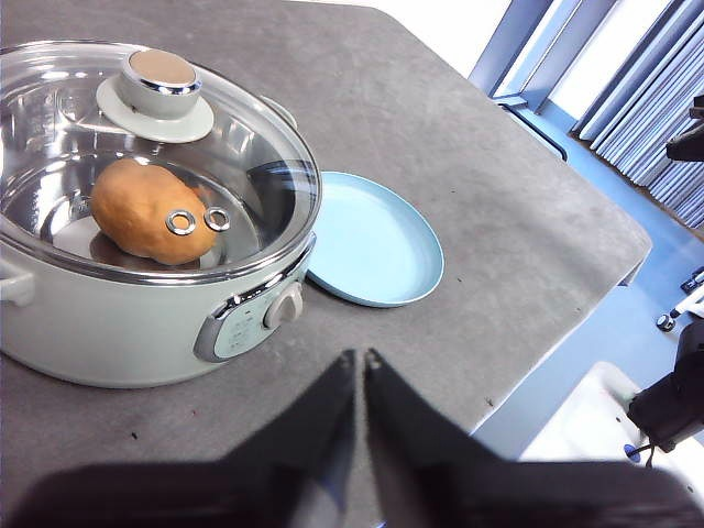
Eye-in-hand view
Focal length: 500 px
- Is the potato's pixel x-coordinate less than half the image width?
- Yes
- Would lifting the potato straight up in the picture leave it on the left side of the image?
- Yes
- Which side of the photo is the lid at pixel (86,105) not on, right or left?
- Right
- For someone facing the lens head-on, which arm, left or right, could reach the lid without crossing their body?
- Right
